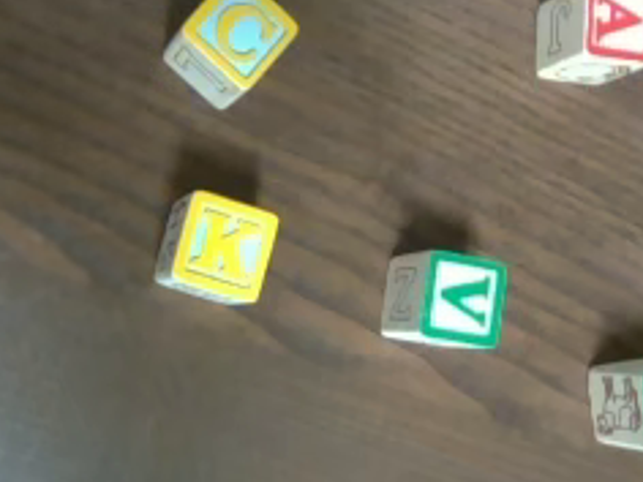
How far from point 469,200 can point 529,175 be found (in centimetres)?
2.8

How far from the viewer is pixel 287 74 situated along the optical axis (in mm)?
335

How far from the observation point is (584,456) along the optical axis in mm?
368

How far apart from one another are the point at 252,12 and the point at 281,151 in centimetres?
5.4

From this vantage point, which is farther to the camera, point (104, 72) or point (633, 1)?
point (633, 1)

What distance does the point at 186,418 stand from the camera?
12.15 inches

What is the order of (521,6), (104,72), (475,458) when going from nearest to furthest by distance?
(104,72) < (475,458) < (521,6)

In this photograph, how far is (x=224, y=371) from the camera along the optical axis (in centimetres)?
31.6

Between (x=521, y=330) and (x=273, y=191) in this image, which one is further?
(x=521, y=330)

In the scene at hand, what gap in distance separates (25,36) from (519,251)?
0.203 metres

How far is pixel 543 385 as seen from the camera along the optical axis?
0.364 meters

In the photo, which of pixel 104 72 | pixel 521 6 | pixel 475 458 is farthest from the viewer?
pixel 521 6

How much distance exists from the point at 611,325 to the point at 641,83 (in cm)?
9.9

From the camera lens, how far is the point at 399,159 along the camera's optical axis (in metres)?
0.349

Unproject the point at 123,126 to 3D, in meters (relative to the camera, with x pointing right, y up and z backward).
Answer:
(-0.070, 0.040, -0.310)

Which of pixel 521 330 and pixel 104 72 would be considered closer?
pixel 104 72

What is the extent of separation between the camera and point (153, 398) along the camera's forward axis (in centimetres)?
30.5

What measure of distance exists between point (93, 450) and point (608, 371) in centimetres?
19.9

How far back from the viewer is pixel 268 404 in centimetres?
32.1

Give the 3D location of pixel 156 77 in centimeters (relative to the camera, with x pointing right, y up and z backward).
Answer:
(-6.0, 5.8, -31.7)

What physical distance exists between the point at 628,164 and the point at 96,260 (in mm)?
219

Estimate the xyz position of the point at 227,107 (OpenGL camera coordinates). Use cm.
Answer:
(-3.5, 4.7, -31.9)

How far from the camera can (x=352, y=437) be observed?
0.332 metres
